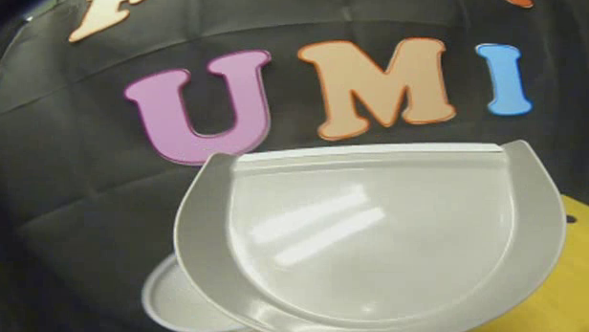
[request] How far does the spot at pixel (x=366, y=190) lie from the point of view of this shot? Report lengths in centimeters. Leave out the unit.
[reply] 17
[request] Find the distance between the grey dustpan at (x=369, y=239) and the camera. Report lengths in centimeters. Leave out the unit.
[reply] 16
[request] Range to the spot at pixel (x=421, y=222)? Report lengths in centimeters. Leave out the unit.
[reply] 15
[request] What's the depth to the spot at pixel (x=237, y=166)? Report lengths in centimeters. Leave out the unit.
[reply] 21
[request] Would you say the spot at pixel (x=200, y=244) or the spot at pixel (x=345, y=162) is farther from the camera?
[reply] spot at pixel (x=345, y=162)
